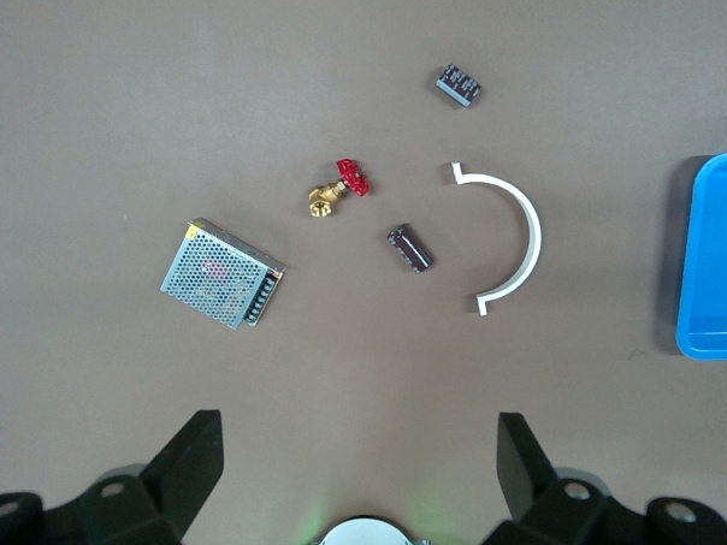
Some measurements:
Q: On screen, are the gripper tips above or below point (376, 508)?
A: Above.
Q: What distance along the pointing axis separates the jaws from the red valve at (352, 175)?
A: 0.394 m.
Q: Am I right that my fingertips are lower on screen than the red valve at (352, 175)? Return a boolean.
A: True.
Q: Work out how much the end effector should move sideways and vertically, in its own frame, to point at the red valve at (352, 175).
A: Left by 0.034 m / up by 0.129 m.
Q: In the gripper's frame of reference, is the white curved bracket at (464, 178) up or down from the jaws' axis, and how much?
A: Up by 0.127 m.
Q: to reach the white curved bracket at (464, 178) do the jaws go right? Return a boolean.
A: True
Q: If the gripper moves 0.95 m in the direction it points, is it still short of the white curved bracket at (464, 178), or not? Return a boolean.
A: False
